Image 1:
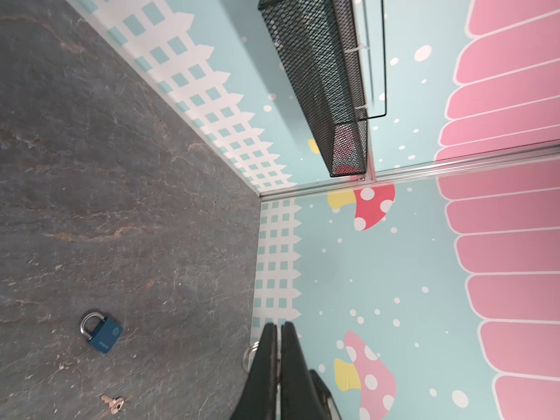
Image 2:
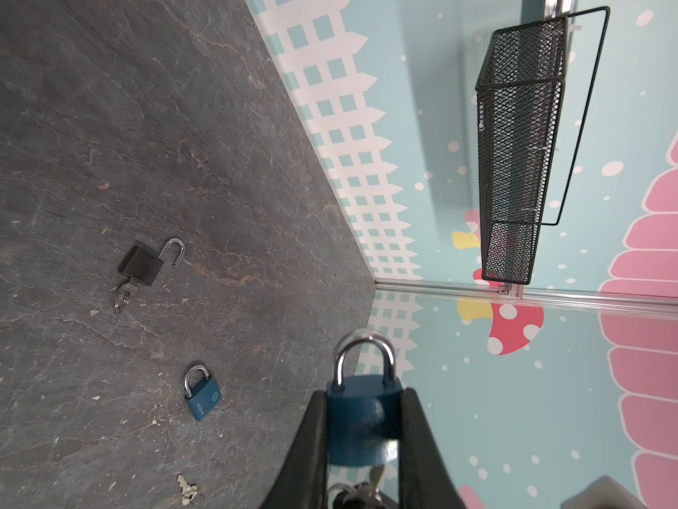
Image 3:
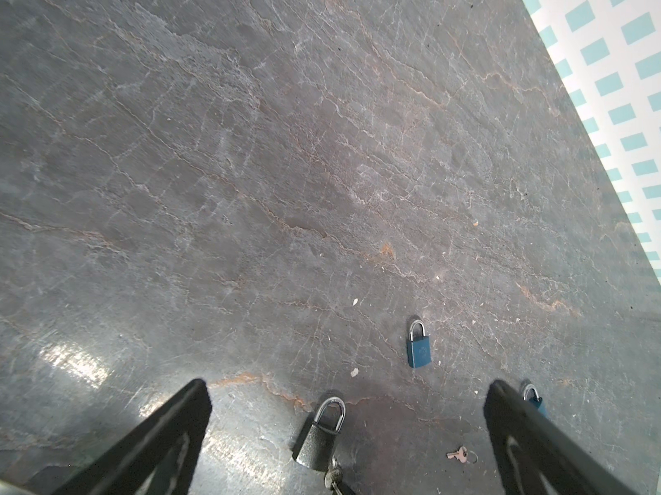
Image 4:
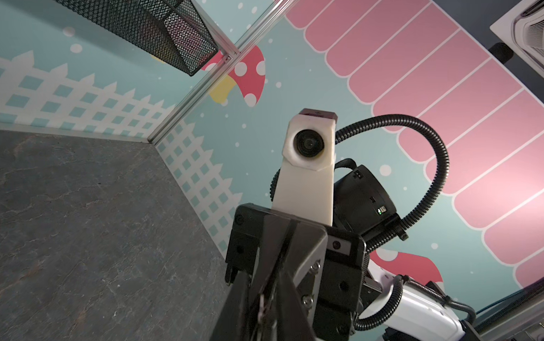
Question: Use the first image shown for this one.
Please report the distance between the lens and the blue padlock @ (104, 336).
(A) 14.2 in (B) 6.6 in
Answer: (A) 14.2 in

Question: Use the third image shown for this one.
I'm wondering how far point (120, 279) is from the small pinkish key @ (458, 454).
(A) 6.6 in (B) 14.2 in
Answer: (B) 14.2 in

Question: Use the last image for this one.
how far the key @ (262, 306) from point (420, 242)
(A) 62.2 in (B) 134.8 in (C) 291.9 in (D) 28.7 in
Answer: (D) 28.7 in

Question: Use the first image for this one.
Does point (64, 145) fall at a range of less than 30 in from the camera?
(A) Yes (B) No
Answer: (A) Yes

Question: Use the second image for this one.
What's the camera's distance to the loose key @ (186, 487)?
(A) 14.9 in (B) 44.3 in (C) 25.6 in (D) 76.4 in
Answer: (A) 14.9 in

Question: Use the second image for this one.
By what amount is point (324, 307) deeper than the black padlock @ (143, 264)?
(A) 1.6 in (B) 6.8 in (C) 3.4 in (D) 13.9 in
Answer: (D) 13.9 in

